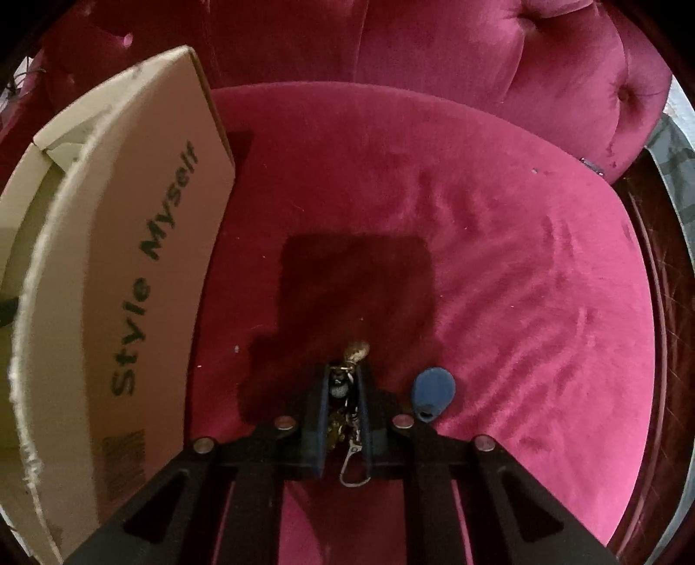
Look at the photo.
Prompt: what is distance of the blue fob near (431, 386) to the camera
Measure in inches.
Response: about 5.5 inches

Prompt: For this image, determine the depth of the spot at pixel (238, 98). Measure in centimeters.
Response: about 22.1 centimeters

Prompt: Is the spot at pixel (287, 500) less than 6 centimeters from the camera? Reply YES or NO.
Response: NO

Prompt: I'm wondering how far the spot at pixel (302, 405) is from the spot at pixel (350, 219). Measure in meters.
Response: about 0.121 meters

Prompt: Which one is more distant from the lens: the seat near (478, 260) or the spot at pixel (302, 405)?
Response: the seat near (478, 260)

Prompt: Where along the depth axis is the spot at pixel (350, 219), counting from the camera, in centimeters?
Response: about 16.8 centimeters

